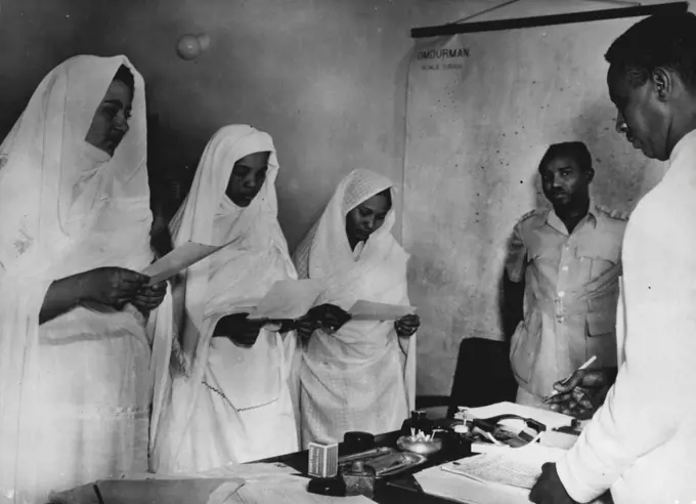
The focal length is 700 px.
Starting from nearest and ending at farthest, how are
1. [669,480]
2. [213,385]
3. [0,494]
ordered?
1. [669,480]
2. [0,494]
3. [213,385]

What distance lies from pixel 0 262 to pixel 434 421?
1428mm

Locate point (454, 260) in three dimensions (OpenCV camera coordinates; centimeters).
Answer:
(64, 5, 420)

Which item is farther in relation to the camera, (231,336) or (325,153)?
(325,153)

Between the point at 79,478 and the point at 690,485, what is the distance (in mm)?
1936

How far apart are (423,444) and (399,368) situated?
6.45ft

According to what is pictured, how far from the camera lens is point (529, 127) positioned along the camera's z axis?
3893 millimetres

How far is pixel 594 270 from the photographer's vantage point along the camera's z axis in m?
3.35

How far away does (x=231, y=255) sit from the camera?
10.2 feet

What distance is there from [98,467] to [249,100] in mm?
1823

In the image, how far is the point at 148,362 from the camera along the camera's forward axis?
266 centimetres

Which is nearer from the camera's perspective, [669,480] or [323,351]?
[669,480]

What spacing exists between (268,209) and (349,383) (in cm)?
106

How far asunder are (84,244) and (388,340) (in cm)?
188

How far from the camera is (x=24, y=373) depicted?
2.21m

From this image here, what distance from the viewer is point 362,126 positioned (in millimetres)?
4094

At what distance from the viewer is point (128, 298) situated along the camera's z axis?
2314mm

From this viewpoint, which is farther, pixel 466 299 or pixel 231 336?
pixel 466 299

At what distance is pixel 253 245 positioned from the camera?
318 centimetres

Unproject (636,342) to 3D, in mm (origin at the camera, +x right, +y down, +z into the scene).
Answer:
(477, 150, 1164)

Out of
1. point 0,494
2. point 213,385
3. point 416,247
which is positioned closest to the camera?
point 0,494

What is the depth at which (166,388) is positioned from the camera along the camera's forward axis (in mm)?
2916

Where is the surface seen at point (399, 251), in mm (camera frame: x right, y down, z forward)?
(287, -3, 3908)
